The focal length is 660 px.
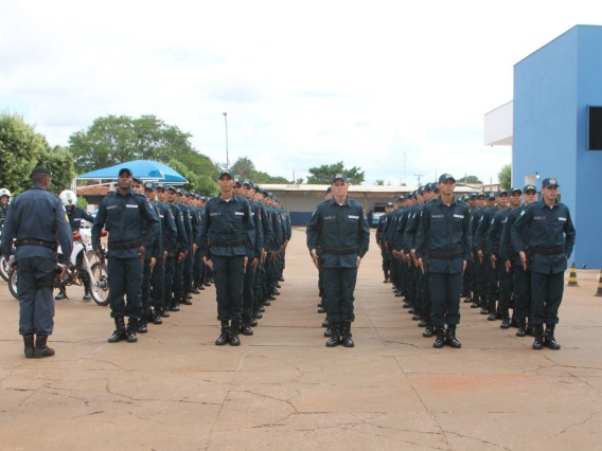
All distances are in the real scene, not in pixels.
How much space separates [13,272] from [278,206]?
19.0 feet

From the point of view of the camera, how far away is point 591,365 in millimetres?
7098

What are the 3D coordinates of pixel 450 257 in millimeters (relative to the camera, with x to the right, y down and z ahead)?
(1833, 395, 8116)

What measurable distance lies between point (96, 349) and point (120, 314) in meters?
0.60

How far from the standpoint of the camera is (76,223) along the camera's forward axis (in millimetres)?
11730

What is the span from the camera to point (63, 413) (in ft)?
17.4

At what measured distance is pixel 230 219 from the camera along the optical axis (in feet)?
27.1

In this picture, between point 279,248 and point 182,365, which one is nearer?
point 182,365

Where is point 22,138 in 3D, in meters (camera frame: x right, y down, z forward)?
(-11.52, -3.62, 27.59)

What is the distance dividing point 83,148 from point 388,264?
6866cm

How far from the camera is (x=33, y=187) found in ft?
24.7

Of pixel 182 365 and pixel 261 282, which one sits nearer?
pixel 182 365

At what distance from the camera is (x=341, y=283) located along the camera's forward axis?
8193mm

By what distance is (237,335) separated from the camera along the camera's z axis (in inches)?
326

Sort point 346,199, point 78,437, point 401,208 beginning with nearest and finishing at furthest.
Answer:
point 78,437, point 346,199, point 401,208

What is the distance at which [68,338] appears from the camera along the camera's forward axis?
330 inches

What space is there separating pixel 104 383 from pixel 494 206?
7.61 m

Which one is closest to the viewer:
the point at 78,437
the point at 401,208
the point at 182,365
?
the point at 78,437

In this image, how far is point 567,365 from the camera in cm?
710

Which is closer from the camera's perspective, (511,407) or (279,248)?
(511,407)

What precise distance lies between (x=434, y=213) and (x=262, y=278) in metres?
3.81

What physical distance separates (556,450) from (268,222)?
19.9 feet

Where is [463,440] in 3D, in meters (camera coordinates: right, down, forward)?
(1.16, 1.54, 4.73)
